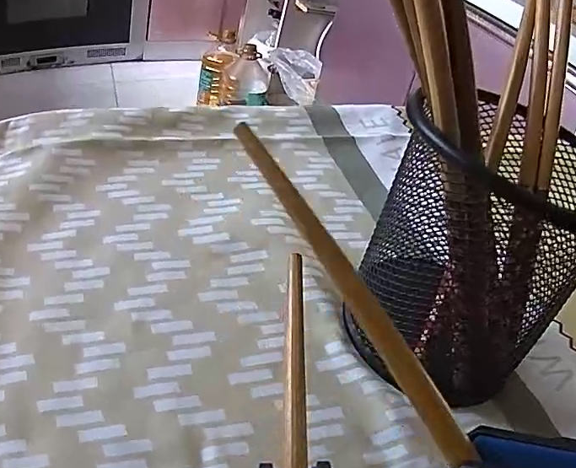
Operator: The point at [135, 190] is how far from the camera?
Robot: 26.1 centimetres.
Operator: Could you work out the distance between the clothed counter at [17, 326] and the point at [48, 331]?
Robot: 1.4 centimetres.
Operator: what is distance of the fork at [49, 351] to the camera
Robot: No fork in view.
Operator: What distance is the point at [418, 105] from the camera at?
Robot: 16.5 centimetres.
